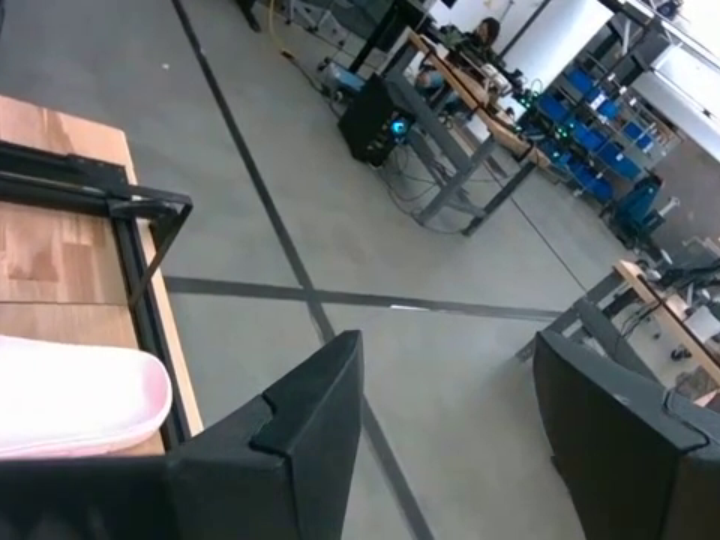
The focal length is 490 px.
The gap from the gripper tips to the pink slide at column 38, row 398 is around 14.5 inches.
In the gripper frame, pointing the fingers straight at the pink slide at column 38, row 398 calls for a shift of 10.9 inches to the left and 6.0 inches down.
